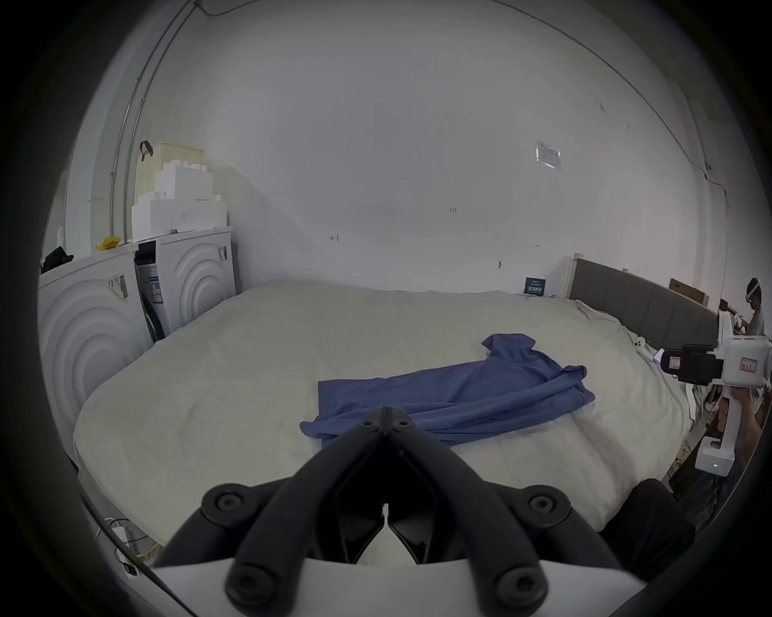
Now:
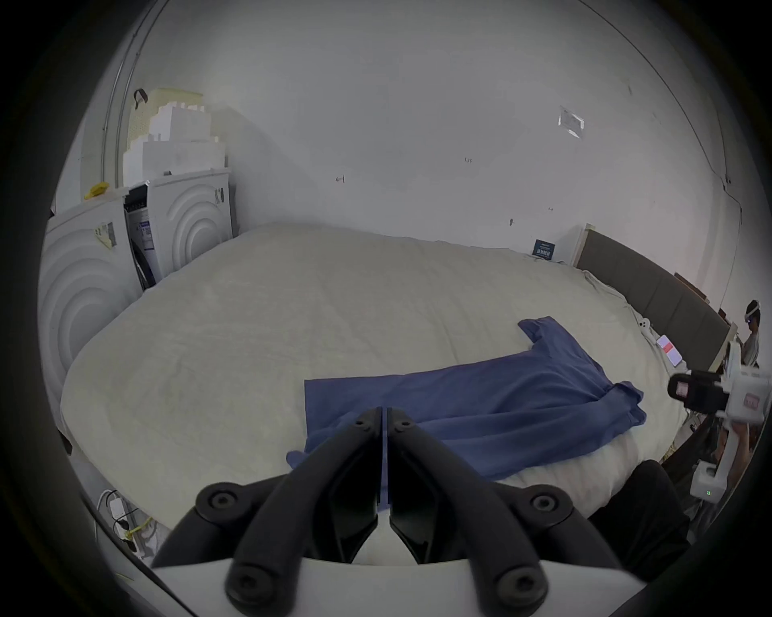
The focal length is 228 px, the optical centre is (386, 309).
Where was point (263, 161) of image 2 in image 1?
[263, 221]
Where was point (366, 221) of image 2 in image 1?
[360, 277]
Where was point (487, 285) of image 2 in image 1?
[474, 333]
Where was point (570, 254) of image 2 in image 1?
[561, 287]
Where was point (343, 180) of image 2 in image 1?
[337, 239]
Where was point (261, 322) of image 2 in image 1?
[263, 380]
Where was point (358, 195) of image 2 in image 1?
[352, 252]
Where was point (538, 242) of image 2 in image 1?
[528, 280]
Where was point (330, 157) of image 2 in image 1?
[324, 217]
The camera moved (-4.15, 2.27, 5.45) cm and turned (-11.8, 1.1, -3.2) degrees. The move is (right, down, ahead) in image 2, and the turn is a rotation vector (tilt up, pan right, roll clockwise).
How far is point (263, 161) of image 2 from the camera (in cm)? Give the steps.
Same point in image 1: (263, 221)
Lens distortion: too large to triangulate
Estimated depth ≈ 95.0 cm
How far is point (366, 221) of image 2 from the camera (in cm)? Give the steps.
Same point in image 1: (360, 277)
Lens distortion: small
With the camera's turn undone = (360, 277) rotated by (11.8, -1.1, 3.2) degrees = (357, 225)
Shift in x = 357 - 366 = -9 px, too small to triangulate
Estimated depth ≈ 115.6 cm
